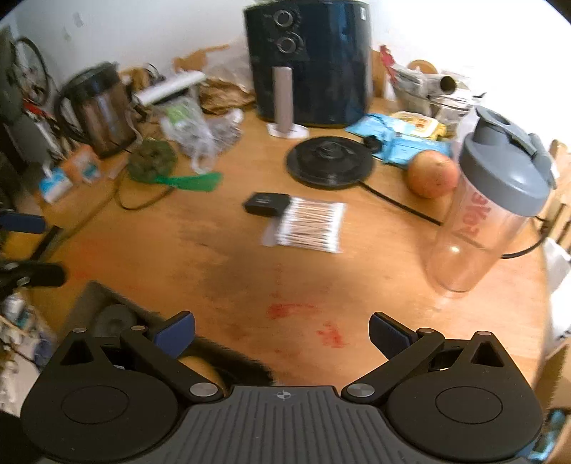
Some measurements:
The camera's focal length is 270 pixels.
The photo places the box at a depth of 21.9 centimetres.
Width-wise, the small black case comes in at 3.4 centimetres.
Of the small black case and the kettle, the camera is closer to the small black case.
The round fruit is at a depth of 32.6 centimetres.
